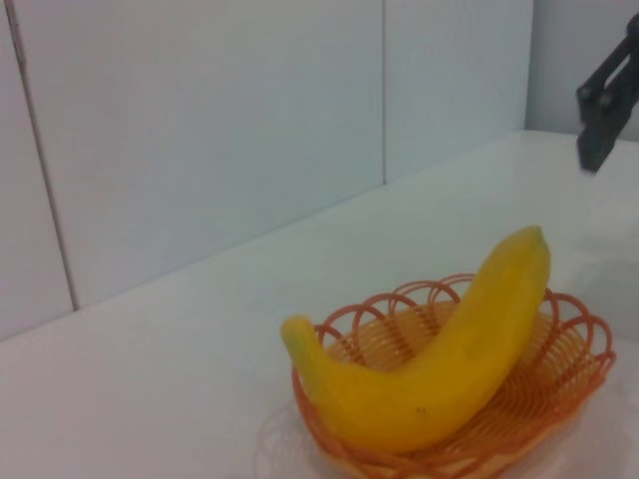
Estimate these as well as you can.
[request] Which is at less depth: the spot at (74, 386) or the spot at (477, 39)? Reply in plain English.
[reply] The nearer to the camera, of the spot at (74, 386) and the spot at (477, 39), is the spot at (74, 386).
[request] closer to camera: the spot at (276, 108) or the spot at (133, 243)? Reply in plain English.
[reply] Depth-wise, of the spot at (276, 108) and the spot at (133, 243), the nearer is the spot at (133, 243).
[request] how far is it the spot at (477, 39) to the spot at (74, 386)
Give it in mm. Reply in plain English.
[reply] A string stretched from the spot at (477, 39) to the spot at (74, 386) would measure 634 mm.
